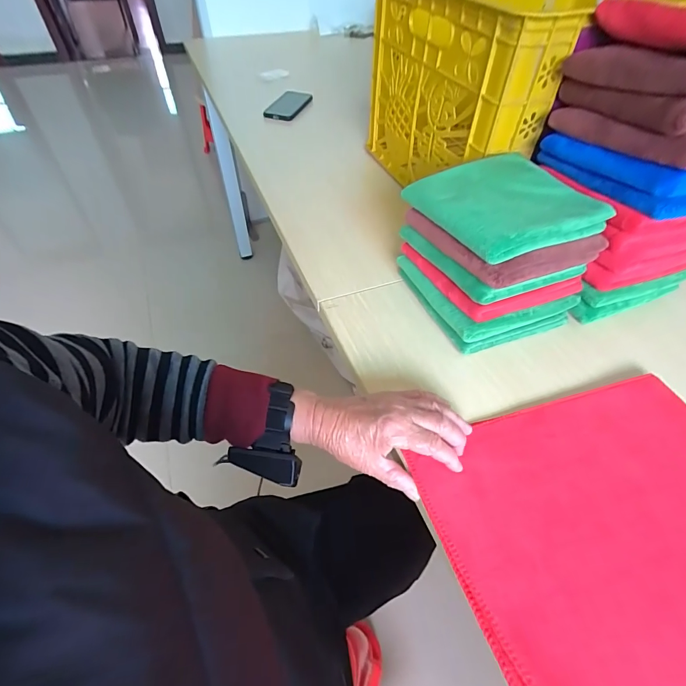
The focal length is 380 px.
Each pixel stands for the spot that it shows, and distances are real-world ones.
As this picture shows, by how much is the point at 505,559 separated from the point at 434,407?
136 millimetres

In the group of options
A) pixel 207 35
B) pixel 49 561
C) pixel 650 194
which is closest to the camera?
pixel 49 561

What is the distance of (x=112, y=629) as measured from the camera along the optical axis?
0.377ft

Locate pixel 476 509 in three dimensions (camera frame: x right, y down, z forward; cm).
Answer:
(12.0, 14.9, 34.2)

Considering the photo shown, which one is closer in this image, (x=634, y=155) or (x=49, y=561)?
(x=49, y=561)

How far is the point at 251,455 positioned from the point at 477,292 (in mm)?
290

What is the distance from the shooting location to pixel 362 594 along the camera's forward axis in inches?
19.26

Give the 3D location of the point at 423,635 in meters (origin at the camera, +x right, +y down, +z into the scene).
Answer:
(0.189, 0.686, 0.899)

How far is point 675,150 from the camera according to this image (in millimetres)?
384

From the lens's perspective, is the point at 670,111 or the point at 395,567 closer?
the point at 670,111

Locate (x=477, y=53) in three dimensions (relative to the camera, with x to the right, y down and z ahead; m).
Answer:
(0.178, -0.382, 0.505)

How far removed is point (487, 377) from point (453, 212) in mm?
192

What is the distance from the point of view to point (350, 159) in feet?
3.846

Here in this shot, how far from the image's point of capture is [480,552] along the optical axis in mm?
319

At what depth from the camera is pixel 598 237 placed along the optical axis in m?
0.431

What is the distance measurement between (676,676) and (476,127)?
23.66 inches

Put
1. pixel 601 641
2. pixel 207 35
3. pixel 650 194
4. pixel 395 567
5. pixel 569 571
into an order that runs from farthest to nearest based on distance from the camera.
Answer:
1. pixel 207 35
2. pixel 395 567
3. pixel 650 194
4. pixel 569 571
5. pixel 601 641

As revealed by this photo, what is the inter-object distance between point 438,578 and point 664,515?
731 millimetres

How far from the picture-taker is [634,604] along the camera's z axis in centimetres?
30.2

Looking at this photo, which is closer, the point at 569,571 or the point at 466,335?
the point at 569,571

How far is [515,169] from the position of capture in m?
0.470

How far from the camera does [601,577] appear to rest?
1.026 feet

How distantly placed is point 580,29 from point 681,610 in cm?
60.2
